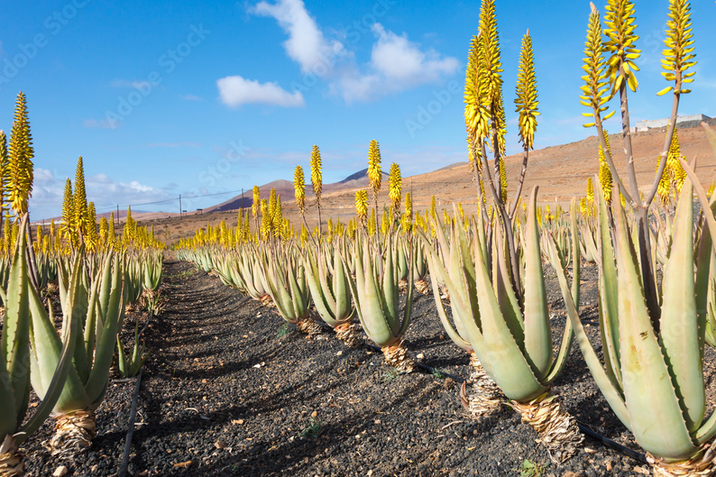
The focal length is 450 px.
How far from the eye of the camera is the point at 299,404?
3.92m

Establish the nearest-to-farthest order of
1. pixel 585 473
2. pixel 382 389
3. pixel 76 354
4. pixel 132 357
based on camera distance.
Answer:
pixel 585 473
pixel 76 354
pixel 382 389
pixel 132 357

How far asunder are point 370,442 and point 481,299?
1.47 meters

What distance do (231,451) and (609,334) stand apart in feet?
8.40

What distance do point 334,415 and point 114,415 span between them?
5.52ft

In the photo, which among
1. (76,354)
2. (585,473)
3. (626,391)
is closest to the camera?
(626,391)

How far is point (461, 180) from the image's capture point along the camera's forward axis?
189ft

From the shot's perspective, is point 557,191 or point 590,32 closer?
point 590,32

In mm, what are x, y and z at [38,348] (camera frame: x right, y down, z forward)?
(-1804, 623, 2732)

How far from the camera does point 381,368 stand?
4.39 metres

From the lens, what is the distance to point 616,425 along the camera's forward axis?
267cm

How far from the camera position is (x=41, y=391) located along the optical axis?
2795mm

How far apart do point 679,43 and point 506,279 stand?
51.2 inches

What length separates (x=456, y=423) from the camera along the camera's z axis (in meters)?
3.10

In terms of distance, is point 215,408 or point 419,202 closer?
point 215,408

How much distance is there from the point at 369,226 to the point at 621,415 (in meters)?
8.90

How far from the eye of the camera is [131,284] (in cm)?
825

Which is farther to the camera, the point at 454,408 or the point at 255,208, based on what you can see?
the point at 255,208

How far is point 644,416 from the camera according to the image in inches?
60.6

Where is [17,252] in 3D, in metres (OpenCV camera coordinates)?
(-1.57, 0.06, 2.23)

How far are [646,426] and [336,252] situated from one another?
346cm

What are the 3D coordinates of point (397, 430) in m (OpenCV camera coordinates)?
(0.28, 1.34, 3.16)

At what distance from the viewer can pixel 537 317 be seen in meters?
2.19
